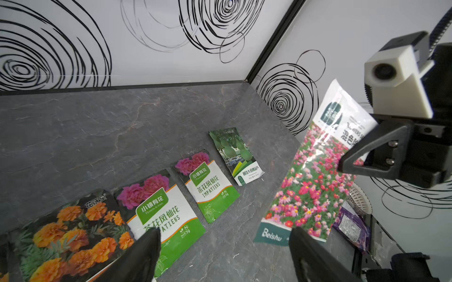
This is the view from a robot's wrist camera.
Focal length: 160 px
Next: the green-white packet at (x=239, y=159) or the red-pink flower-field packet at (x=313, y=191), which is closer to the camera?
The red-pink flower-field packet, by the look of it.
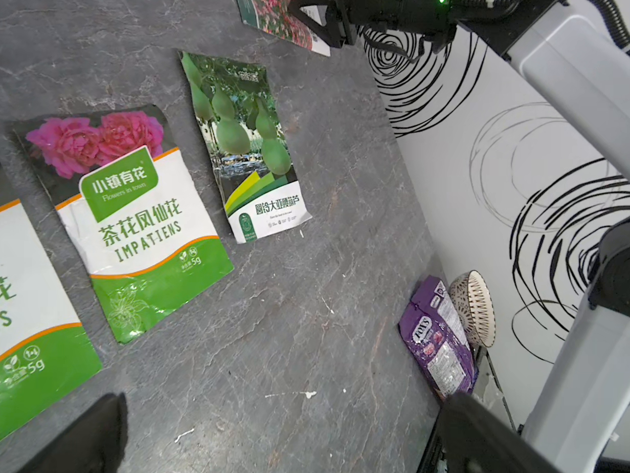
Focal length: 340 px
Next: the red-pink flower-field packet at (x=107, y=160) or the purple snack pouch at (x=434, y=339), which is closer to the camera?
The red-pink flower-field packet, by the look of it.
